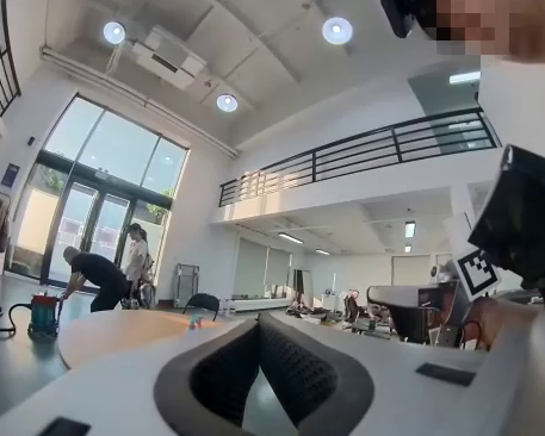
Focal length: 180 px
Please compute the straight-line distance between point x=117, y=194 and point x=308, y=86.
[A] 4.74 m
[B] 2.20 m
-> [A]
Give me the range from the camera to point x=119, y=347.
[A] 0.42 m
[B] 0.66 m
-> [A]
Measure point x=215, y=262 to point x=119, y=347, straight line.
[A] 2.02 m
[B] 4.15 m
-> [B]
